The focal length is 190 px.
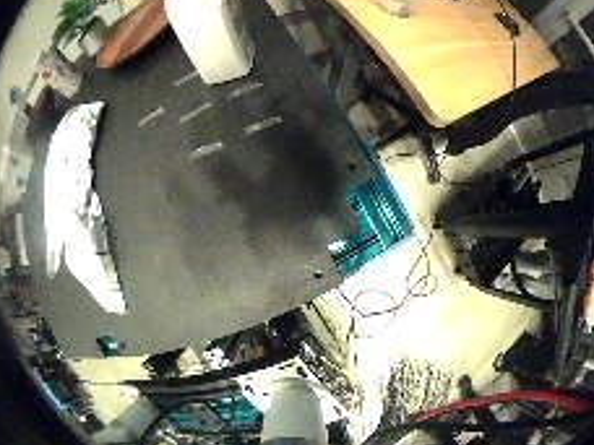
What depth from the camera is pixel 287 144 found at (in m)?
0.217

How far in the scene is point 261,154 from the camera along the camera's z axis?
0.219 metres

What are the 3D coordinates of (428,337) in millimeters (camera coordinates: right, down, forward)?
(763, 754, 969)

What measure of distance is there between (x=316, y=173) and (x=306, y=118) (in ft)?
0.232

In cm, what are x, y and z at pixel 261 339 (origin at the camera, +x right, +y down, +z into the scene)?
(-13.7, 42.4, 67.2)

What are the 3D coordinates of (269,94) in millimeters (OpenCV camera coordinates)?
(-40, -160, 218)

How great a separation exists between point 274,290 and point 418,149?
1.159m

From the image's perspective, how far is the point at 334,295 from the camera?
102.4 cm

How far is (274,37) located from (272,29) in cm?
2.3

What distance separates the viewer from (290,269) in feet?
0.707

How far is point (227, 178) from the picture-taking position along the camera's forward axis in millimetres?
221

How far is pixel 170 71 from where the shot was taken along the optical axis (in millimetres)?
231

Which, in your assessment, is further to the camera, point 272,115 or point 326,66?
point 326,66

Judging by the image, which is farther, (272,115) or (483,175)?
(483,175)

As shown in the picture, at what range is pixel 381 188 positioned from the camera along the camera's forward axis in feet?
0.722

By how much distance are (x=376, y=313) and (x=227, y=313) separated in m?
1.002

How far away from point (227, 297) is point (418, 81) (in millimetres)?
399

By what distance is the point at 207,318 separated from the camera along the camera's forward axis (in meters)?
0.221

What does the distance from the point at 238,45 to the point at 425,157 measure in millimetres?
1170

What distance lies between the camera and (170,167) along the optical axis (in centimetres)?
22.7

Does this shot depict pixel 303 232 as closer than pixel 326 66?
Yes
